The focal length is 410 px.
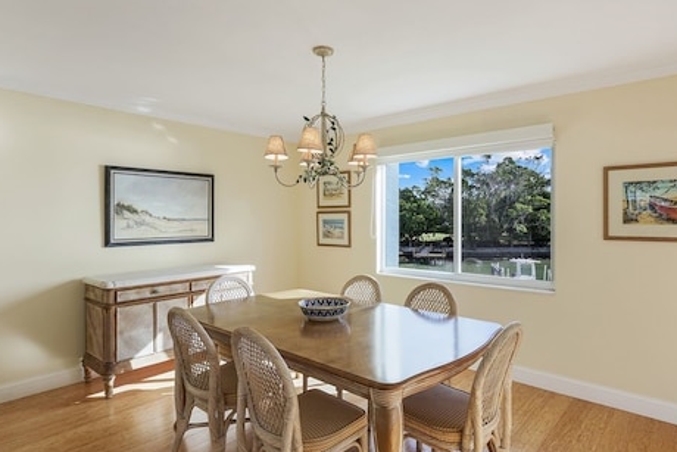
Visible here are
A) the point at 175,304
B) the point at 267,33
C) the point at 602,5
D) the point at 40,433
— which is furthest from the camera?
the point at 175,304

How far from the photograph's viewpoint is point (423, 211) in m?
4.32

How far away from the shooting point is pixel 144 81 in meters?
3.29

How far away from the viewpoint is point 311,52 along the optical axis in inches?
103

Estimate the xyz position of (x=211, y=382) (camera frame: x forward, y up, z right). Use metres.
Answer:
(2.20, -0.81, -0.65)

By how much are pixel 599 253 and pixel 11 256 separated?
457 cm

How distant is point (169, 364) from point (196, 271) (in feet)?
3.02

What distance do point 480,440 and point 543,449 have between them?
43.2 inches

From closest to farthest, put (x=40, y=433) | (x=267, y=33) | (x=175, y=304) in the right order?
(x=267, y=33), (x=40, y=433), (x=175, y=304)

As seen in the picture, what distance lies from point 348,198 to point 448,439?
3.29 m

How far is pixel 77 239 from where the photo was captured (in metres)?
3.70

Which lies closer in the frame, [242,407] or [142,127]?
[242,407]

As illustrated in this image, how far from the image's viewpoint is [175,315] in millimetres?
2236

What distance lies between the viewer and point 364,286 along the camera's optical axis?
333 centimetres

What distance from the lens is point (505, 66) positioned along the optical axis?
279cm

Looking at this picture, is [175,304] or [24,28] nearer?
[24,28]

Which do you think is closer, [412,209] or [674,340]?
[674,340]

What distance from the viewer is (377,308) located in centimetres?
287

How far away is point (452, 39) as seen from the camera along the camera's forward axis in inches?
93.1

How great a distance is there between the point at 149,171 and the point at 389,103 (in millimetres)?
2377

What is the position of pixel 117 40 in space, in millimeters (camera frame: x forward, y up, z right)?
(2537, 1116, -1317)

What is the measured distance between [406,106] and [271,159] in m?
1.83

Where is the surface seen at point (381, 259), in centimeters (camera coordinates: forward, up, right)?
(461, -38, 51)
